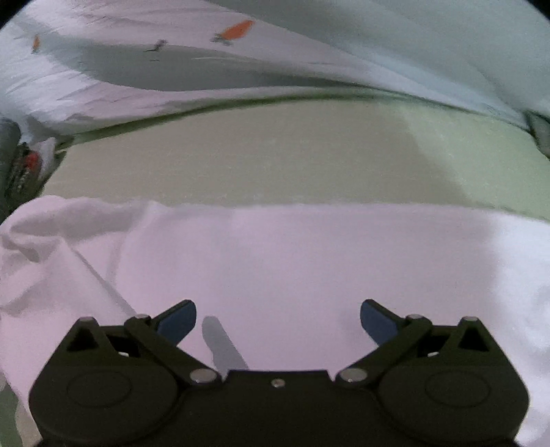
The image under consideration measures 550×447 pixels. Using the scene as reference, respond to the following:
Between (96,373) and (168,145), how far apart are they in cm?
34.0

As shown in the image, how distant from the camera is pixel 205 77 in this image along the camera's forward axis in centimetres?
32.5

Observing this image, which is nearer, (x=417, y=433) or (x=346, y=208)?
(x=417, y=433)

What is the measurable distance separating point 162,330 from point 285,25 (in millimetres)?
405

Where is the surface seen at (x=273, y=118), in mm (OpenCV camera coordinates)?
(-11, -167, 325)

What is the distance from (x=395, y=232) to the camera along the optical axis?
18.3 centimetres

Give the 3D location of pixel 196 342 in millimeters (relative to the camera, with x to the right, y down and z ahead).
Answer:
(-57, 69, 155)

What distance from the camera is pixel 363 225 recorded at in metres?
0.19

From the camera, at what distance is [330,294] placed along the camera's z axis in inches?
6.50

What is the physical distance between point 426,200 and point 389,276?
0.344ft

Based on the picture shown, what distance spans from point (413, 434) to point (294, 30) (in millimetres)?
429

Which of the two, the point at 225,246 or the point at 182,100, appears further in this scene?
the point at 182,100

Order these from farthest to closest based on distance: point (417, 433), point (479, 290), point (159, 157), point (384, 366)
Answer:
point (159, 157), point (479, 290), point (384, 366), point (417, 433)

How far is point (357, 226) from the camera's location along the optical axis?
0.19m

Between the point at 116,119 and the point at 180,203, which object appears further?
the point at 116,119

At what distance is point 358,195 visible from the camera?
0.23m

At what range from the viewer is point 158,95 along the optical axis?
347 mm

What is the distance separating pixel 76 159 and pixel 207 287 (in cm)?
43.4

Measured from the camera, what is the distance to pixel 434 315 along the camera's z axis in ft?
0.47

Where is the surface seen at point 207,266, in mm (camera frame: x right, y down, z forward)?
(-56, 21, 188)

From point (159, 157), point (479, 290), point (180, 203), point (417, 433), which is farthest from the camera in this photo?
point (159, 157)

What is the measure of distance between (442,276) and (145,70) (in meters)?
0.49

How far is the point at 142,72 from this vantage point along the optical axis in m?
0.32
